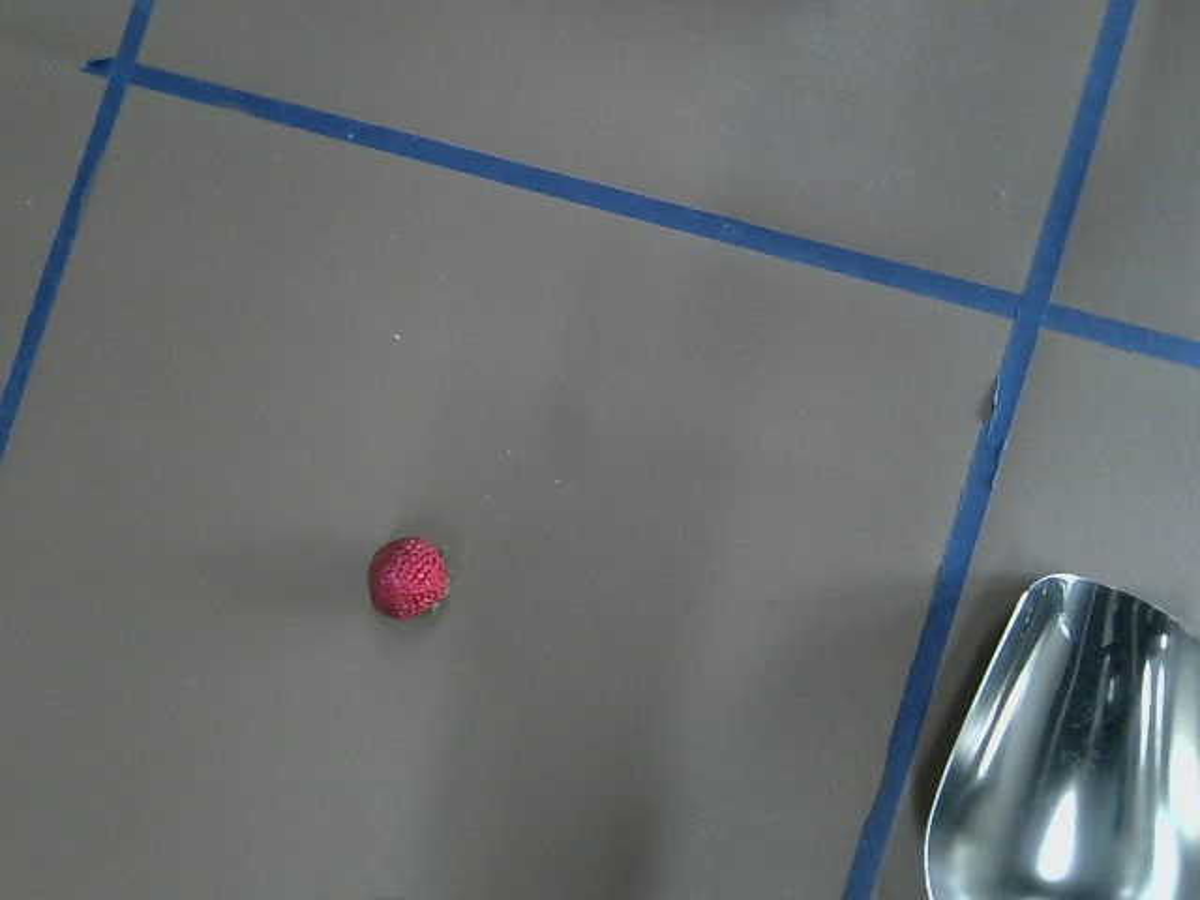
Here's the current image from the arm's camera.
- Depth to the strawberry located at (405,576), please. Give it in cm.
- 33 centimetres.
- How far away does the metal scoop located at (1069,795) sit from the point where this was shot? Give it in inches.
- Maybe 12 inches.
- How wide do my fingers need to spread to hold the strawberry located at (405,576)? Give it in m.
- 0.03 metres wide.
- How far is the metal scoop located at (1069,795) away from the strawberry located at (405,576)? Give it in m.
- Around 0.25 metres.
